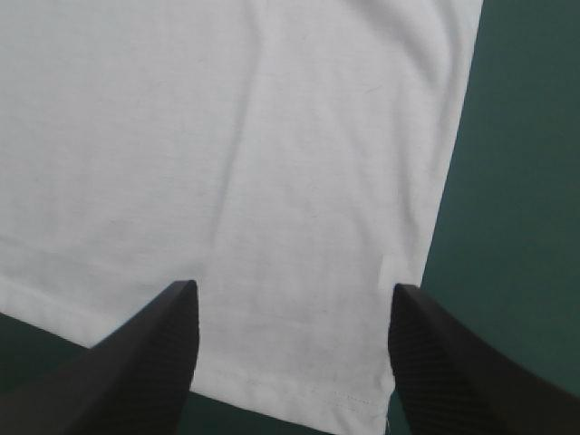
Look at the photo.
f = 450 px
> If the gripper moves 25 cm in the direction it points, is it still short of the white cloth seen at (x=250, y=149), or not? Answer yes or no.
No.
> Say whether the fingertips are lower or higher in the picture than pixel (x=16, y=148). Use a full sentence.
The fingertips are lower in the picture.
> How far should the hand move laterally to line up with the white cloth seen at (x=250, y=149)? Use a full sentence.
The side-to-side move that centers the gripper on the white cloth seen at (x=250, y=149) is 2.6 cm to the left.
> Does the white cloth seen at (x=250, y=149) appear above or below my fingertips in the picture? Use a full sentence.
The white cloth seen at (x=250, y=149) appears above the fingertips in the picture.
